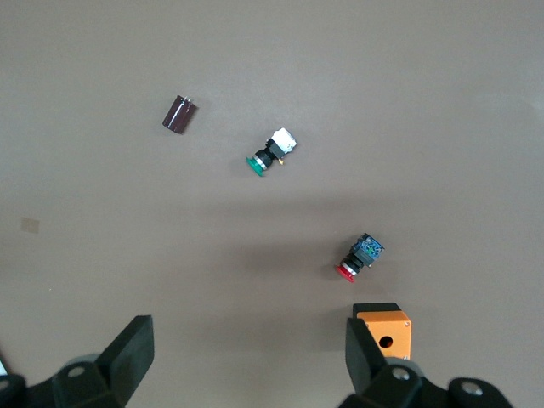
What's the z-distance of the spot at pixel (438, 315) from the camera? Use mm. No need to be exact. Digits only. 567
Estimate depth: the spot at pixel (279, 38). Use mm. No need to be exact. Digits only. 494
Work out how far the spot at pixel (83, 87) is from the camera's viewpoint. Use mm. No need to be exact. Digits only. 509
